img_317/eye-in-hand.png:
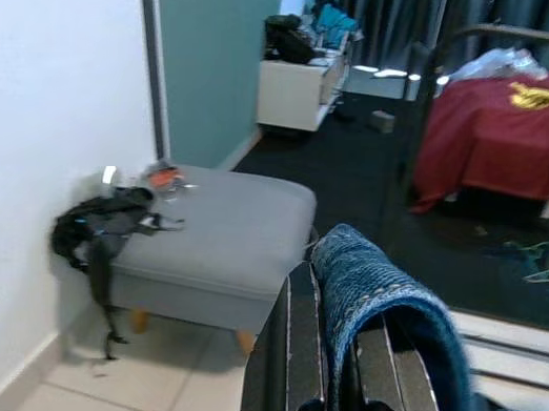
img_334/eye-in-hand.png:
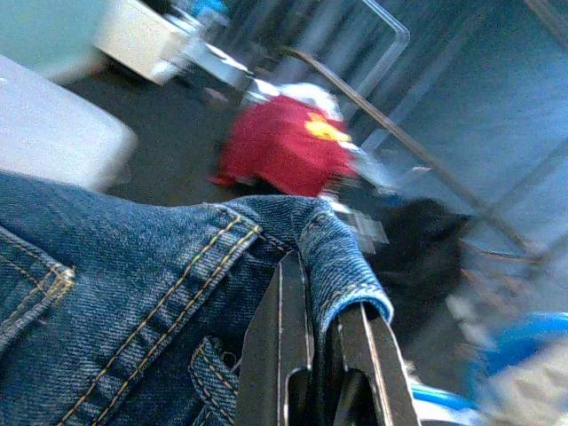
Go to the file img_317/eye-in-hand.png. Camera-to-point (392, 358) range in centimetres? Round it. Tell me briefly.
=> The camera is 7 centimeters from point (392, 358).
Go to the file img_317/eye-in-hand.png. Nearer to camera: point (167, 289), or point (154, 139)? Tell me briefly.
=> Looks like point (167, 289).
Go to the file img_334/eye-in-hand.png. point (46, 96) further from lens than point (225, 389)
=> Yep.
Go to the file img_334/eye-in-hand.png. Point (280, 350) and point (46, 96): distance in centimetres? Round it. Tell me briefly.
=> It's about 121 centimeters.
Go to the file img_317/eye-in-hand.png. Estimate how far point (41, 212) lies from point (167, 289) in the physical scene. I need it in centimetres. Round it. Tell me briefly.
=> The distance is about 32 centimeters.
